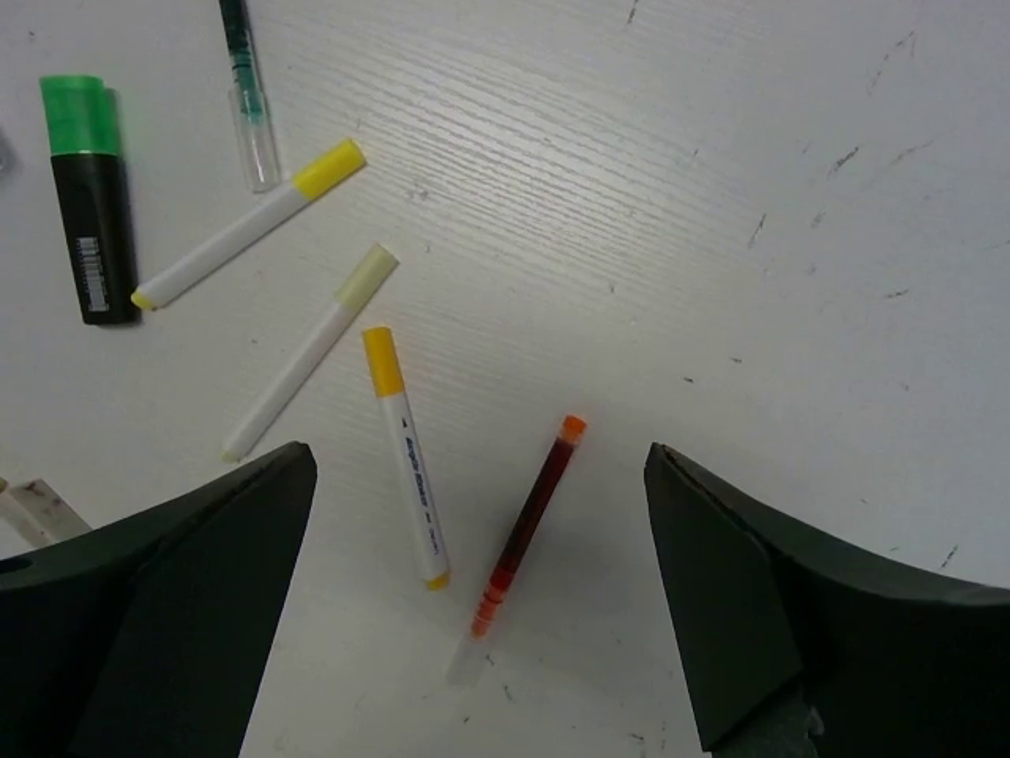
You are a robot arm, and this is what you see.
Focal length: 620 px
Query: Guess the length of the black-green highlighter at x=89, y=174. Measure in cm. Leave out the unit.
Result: 10.4
